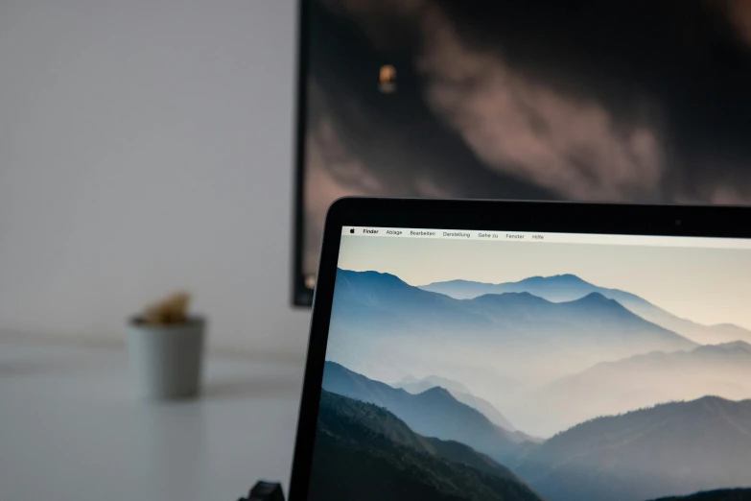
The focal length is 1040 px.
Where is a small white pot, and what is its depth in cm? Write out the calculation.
Position in the image: (166, 358)
Opposite edges: (160, 325), (174, 397)
Size in the image = √((174 - 160)² + (397 - 325)²) = 73 px
Real size ≈ 7.0 cm
Depth = focal length · real size / size in the image = 1040 · 7.0 / 73 = 99.7 cm
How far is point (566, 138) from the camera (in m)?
0.965
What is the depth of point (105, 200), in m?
1.195
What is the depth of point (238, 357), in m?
1.168
